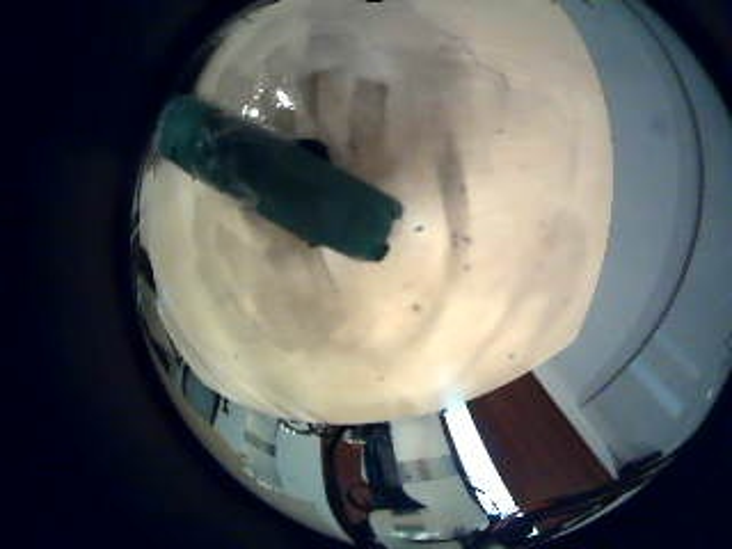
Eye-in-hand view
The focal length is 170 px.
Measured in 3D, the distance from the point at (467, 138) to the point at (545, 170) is 6.7 cm.
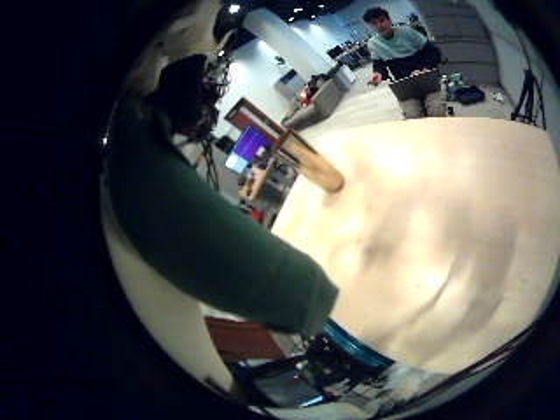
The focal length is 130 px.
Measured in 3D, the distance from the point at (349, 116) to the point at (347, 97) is 96.1 cm.
